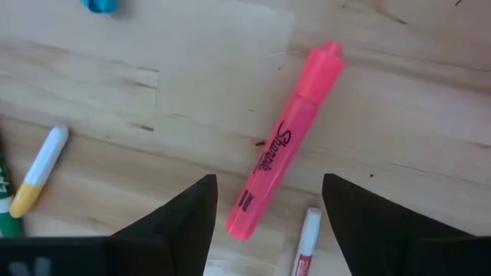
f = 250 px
Question: Fingertips to the red cap: how far?
Options: 34.9 centimeters | 15.9 centimeters | 7.3 centimeters | 3.3 centimeters
Answer: 7.3 centimeters

Question: Where is the yellow-tipped white marker left-right relative to the gripper fingers, and how far?
Options: right: 15.5 centimeters | left: 15.5 centimeters
Answer: left: 15.5 centimeters

Question: Please give the horizontal and the vertical move that line up the jaws with the pink Sharpie highlighter.
Answer: right: 1.0 centimeters / up: 0.8 centimeters

